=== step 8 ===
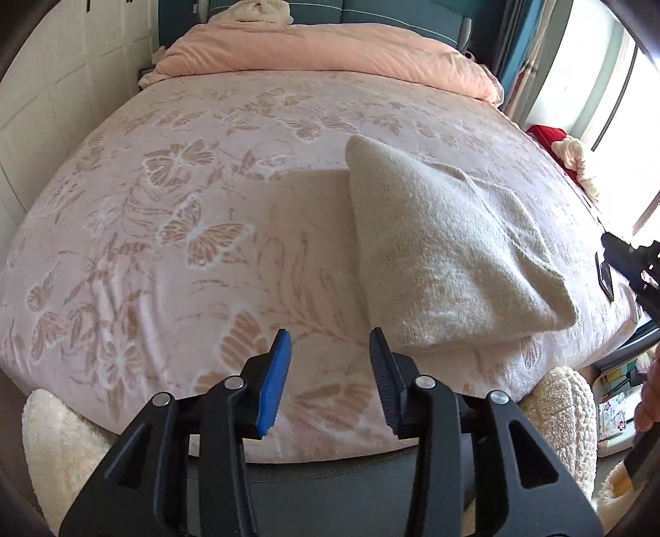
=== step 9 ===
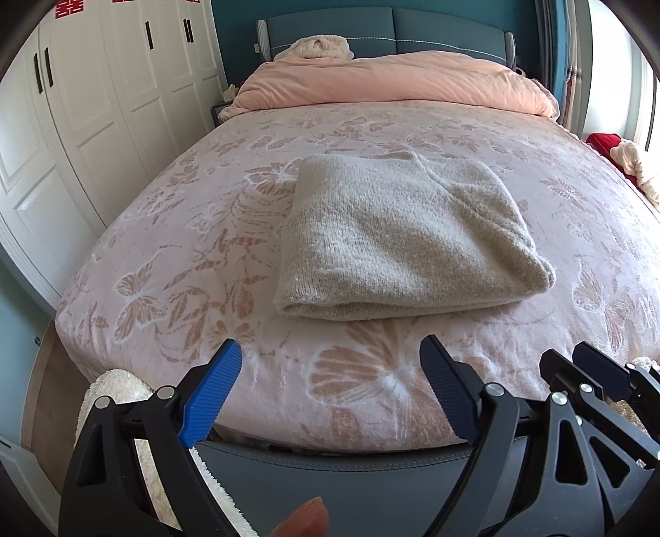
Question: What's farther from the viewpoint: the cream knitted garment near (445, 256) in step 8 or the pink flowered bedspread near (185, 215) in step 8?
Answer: pink flowered bedspread

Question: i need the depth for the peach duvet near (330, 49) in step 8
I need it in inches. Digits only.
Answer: 27.3

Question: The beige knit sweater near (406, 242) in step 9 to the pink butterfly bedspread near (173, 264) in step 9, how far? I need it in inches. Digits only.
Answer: 11.0

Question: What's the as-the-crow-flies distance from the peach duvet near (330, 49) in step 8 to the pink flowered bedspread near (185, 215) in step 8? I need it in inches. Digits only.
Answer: 35.0

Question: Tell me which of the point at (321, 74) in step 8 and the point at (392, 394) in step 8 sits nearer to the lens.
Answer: point at (392, 394) in step 8

